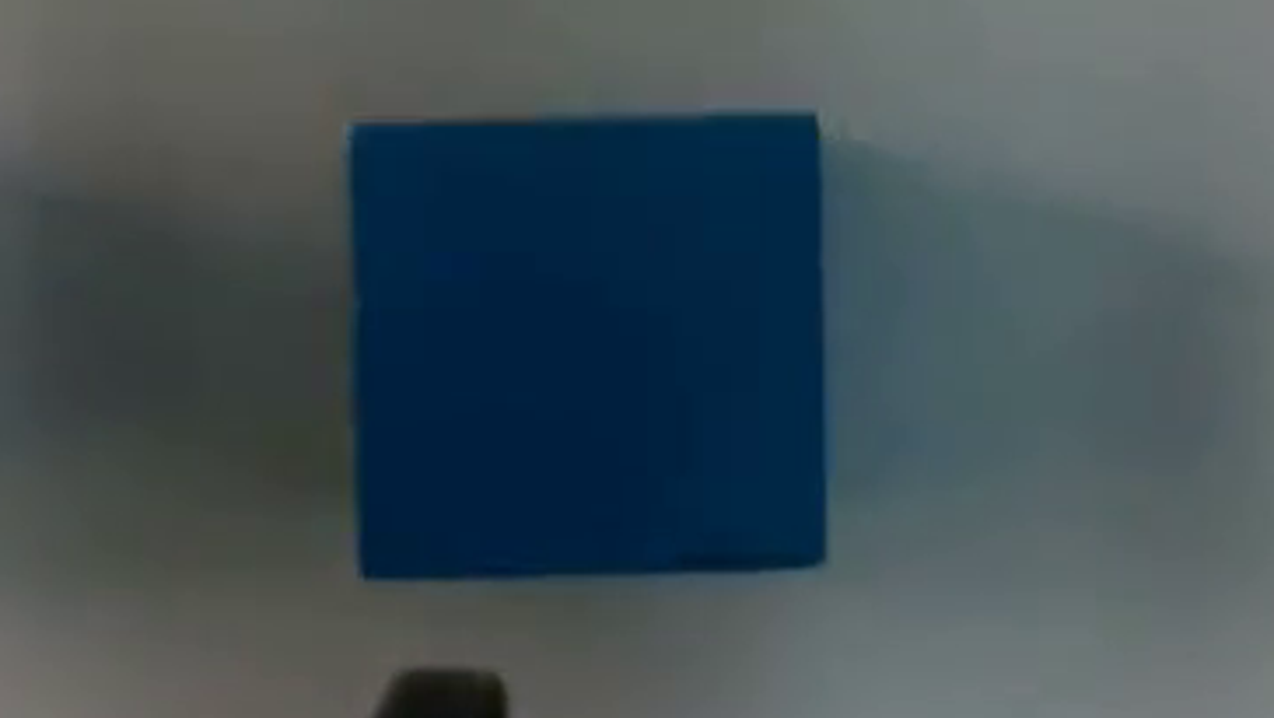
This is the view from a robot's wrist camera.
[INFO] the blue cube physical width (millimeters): 49
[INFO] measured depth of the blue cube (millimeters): 224
